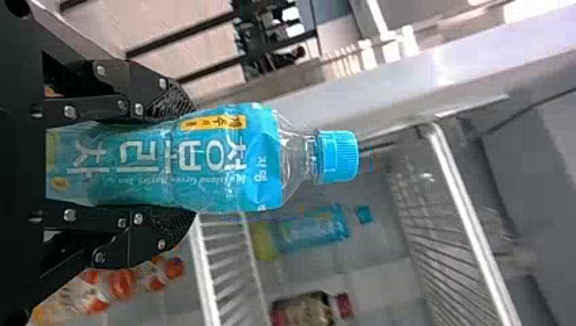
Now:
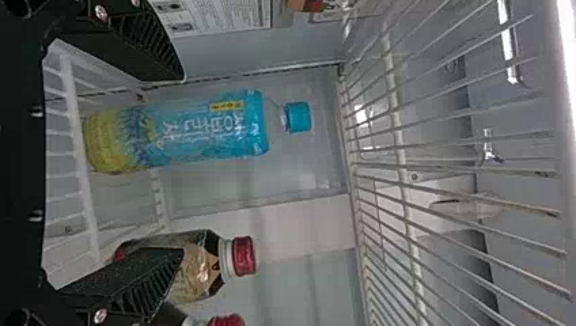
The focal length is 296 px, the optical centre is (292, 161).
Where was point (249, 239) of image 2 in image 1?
[346, 295]
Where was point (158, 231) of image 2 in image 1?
[282, 295]
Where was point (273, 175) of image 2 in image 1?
[353, 248]
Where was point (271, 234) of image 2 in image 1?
[358, 291]
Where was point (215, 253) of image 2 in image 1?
[328, 304]
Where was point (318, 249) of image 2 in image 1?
[396, 300]
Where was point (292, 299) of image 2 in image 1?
out of view
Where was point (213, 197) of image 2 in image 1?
[314, 268]
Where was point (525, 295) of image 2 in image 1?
out of view
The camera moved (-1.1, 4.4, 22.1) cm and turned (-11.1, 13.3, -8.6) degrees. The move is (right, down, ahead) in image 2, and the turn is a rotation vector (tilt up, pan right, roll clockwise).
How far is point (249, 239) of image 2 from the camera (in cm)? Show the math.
Match in image 1: (346, 295)
Lens distortion: small
Corrected for the turn = (346, 295) rotated by (11.1, -13.3, 8.6) degrees = (261, 231)
Shift in x = 261 - 249 = 12 px
Pixels from centre = 261 - 292 = -31 px
Depth = (focal length * move right - pixels from centre * move ahead) / shift = (296 * (-1.1) - (-31) * 22.1) / 12 = (-325.6 - (-685.1)) / 12 = 359.5 / 12 = 30.0 cm
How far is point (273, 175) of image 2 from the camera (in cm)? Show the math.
Match in image 1: (353, 248)
Lens distortion: small
Corrected for the turn = (353, 248) rotated by (11.1, -13.3, 8.6) degrees = (274, 190)
Shift in y = 190 - 175 = 15 px
Pixels from centre = 190 - 161 = 29 px
Depth = (focal length * move down - pixels from centre * move ahead) / shift = (296 * 4.4 - 29 * 22.1) / 15 = (1302.4 - 640.9) / 15 = 661.5 / 15 = 44.1 cm
